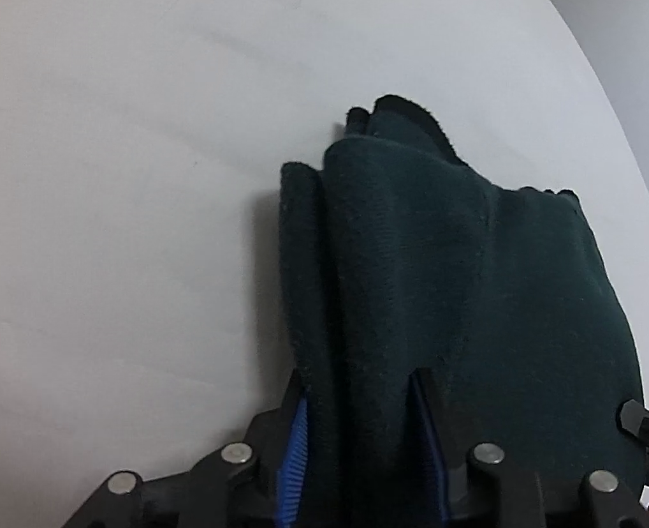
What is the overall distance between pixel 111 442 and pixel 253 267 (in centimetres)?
7.6

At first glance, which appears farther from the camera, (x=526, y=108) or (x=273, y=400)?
(x=526, y=108)

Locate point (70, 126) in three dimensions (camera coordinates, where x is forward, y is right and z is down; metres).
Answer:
(0.115, -0.094, -0.050)

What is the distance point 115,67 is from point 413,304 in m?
0.149

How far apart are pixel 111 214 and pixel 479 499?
0.426 ft

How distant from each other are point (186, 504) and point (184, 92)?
0.147 meters

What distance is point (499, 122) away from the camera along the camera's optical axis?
294 mm

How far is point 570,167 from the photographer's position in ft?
1.206

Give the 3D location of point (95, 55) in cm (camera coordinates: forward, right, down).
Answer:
(12.6, -9.8, -8.7)

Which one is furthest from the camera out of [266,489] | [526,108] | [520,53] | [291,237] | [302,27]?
[520,53]

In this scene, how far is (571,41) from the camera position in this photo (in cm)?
73.3

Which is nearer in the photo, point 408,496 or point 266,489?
point 266,489

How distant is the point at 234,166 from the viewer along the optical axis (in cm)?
14.5

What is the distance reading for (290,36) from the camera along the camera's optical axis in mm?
190

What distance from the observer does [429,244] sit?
12.7 cm

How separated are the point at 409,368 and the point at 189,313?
7.0 centimetres

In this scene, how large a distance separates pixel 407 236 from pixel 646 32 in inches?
73.58

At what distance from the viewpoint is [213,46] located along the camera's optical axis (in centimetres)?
16.0

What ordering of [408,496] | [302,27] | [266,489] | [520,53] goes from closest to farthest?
[266,489] → [408,496] → [302,27] → [520,53]

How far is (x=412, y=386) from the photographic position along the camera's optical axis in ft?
0.343

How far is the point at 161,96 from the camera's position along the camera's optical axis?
0.454ft

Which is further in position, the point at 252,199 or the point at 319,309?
the point at 252,199

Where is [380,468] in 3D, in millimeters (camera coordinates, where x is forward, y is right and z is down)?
(98, 15, 57)
